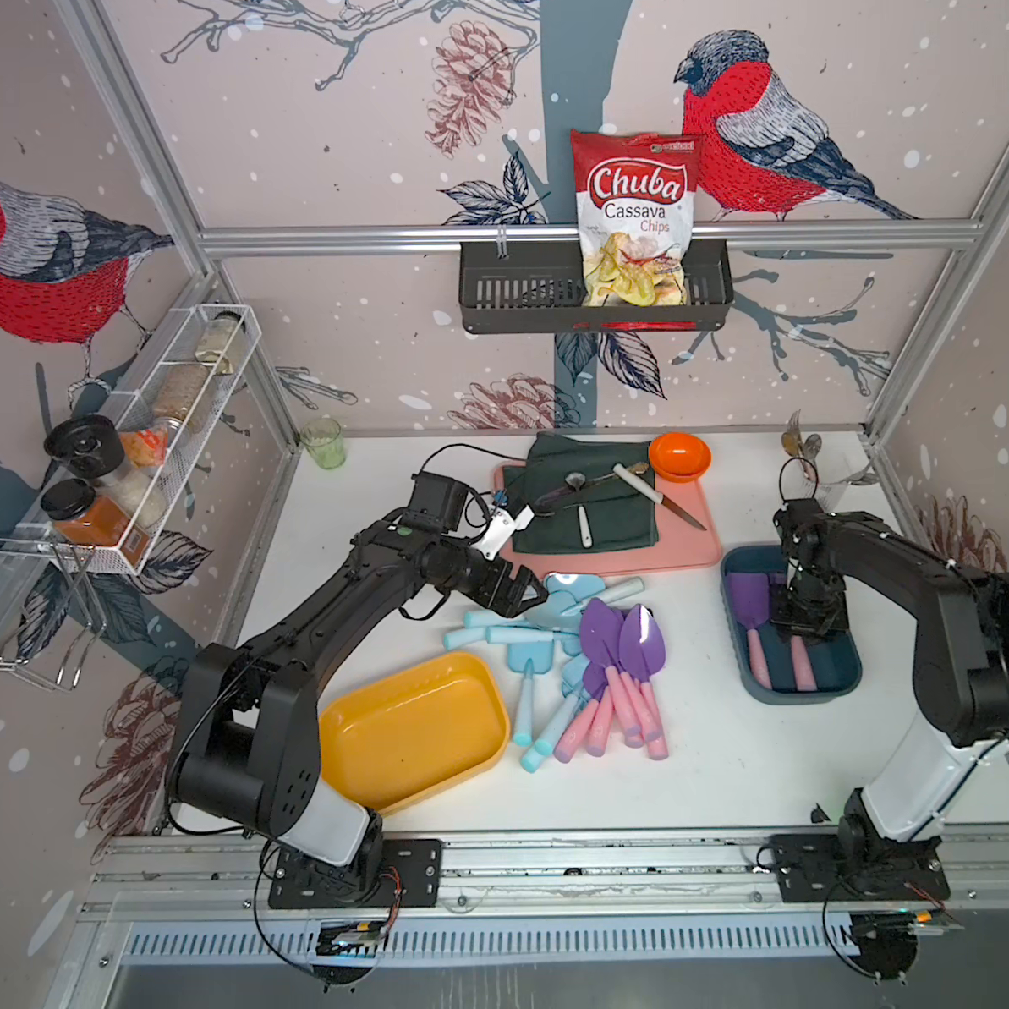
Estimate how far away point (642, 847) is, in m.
0.78
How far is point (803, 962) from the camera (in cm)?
69.3
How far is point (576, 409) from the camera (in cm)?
125.4
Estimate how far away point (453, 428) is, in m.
1.28
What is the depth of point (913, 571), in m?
0.57
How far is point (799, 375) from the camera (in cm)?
120.6
